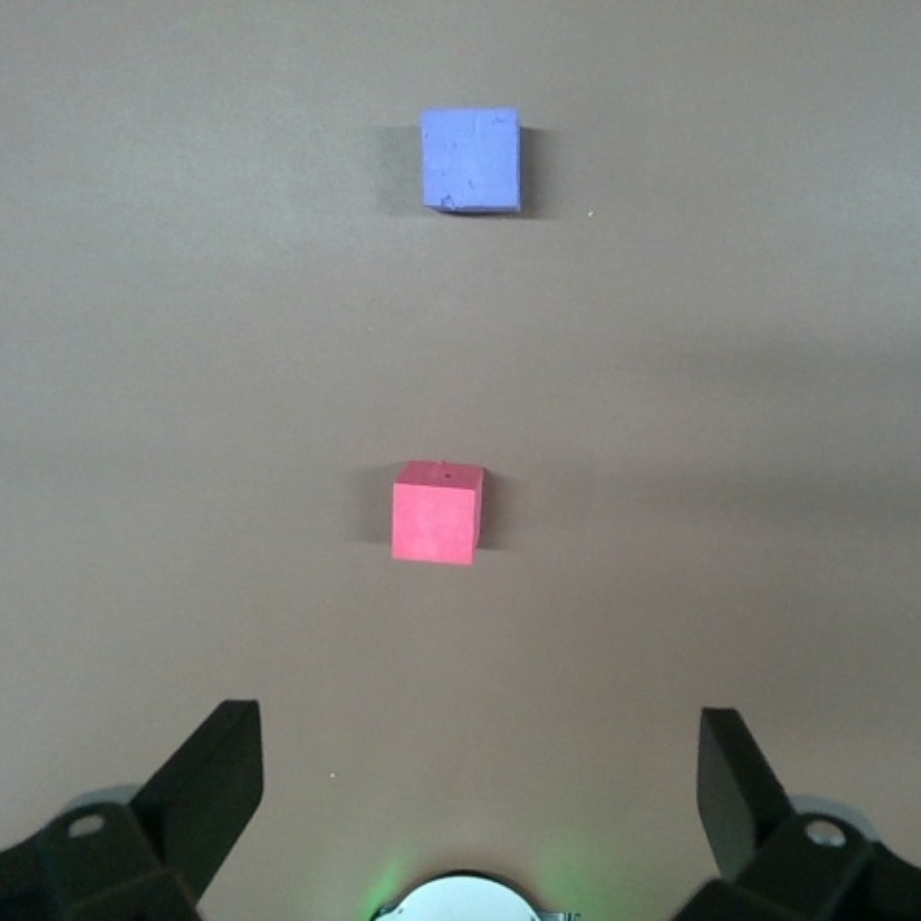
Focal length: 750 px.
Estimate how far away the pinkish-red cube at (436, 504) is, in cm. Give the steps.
Actual span ≈ 7.9 cm
Endpoints: (432, 563), (440, 462)
Span in the image = √((440 − 432)² + (563 − 462)²) = 101 px
Depth = focal length × actual span / span in the image = 750 × 7.9 / 101 = 58.7 cm
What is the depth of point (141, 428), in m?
0.589
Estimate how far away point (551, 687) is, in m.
0.641
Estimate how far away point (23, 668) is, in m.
0.650
